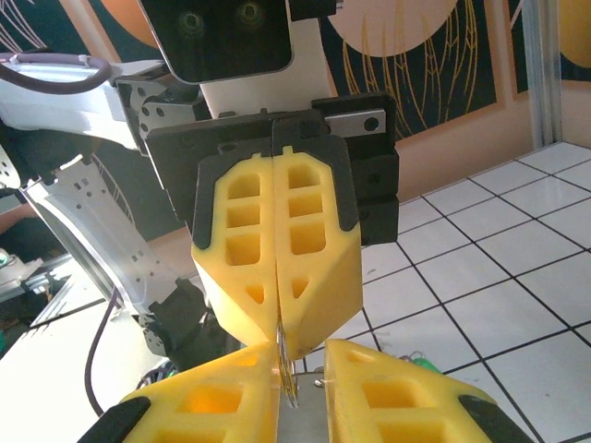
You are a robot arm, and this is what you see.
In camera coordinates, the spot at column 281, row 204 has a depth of 0.114 m.
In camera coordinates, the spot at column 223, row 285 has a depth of 0.102 m.
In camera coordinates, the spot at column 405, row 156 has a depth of 0.778 m.
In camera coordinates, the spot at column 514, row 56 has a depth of 0.714 m.
